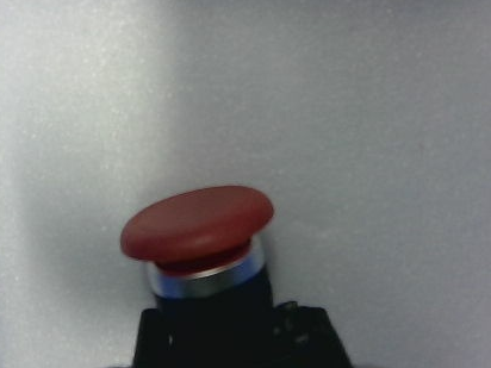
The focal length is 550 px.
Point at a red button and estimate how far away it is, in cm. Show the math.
Position in the image: (191, 229)
Edge pixels: (122, 242), (271, 217)
Span in pixels = sqrt((271 - 122)^2 + (242 - 217)^2) = 151 px
True span: about 4.3 cm
Depth = focal length * true span / span in pixels = 550 * 4.3 / 151 = 15.7 cm
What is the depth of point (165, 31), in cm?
16.4
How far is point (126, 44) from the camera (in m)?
0.166
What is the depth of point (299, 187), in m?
0.173
